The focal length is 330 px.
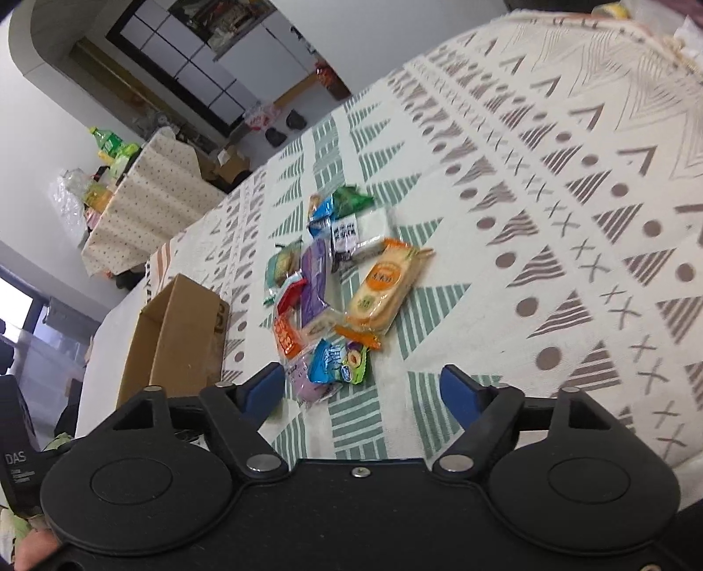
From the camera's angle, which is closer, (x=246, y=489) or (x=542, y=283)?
(x=246, y=489)

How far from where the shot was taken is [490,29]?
0.410 m

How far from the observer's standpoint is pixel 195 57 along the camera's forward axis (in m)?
2.272

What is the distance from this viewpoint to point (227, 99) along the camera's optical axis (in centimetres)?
274.2

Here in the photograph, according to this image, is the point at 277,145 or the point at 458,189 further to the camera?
the point at 277,145

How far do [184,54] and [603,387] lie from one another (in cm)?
361.7

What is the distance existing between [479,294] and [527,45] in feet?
1.312

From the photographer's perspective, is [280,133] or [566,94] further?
[280,133]

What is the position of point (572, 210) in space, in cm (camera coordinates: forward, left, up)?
(22.1, -17.2, 6.4)

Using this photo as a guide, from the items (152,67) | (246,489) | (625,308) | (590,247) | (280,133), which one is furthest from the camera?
(152,67)

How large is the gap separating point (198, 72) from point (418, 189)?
333.8 cm

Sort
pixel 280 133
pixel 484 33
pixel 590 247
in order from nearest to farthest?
pixel 590 247 → pixel 484 33 → pixel 280 133

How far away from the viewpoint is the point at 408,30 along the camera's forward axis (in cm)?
114.5

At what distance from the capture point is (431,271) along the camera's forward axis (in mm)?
286

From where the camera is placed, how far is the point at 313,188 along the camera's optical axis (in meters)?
0.500

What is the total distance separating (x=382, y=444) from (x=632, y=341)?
0.194 metres

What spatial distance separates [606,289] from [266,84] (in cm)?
288.4

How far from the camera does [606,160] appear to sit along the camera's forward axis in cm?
21.4

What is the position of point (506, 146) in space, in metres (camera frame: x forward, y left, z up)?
(0.300, -0.154, 0.151)

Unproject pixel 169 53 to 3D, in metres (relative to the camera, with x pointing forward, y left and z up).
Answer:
(2.153, 1.858, 2.283)

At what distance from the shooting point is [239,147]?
8.297 ft

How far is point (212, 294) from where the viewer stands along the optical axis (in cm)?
43.8

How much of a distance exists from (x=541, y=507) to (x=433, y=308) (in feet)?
0.753
